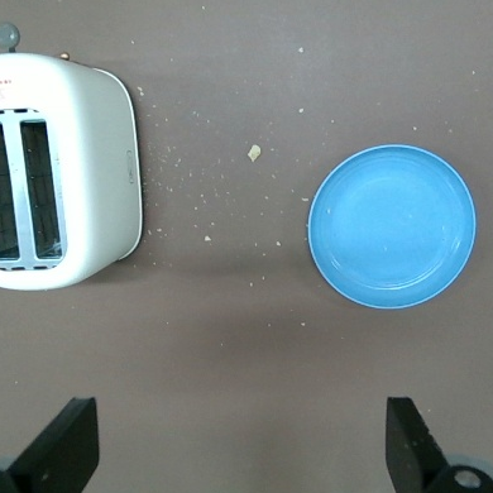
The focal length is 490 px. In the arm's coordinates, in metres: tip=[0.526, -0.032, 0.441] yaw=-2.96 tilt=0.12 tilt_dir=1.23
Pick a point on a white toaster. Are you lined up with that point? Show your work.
White toaster: pixel (41, 125)
Going straight down, the gripper lands at: (288, 203)
Error right in the picture ~ -0.233 m
Error up in the picture ~ 0.100 m
Picture right, in the arm's axes = (cos(yaw), sin(yaw)) = (cos(-2.96), sin(-2.96)) = (-0.984, -0.181)
Picture up, in the arm's axes = (-sin(yaw), cos(yaw)) = (0.181, -0.984)
Move = error right * picture right + error up * picture up = -0.233 * (-0.984, -0.181) + 0.100 * (0.181, -0.984) = (0.247, -0.056) m
New position = tip + move = (0.526, -0.032) + (0.247, -0.056) = (0.773, -0.088) m
Length of the move = sqrt(0.247**2 + (-0.056)**2) = 0.253 m
Lined up (within 0.02 m)? 0.253 >= 0.02, so no
